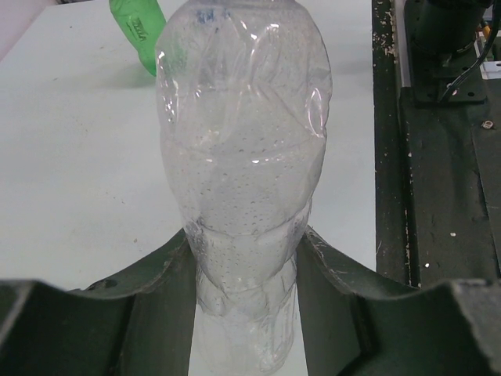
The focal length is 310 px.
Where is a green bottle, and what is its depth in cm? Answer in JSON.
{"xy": [139, 19], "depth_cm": 39.4}
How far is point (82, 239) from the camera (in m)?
0.351
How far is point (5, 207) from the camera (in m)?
0.402
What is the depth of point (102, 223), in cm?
35.6
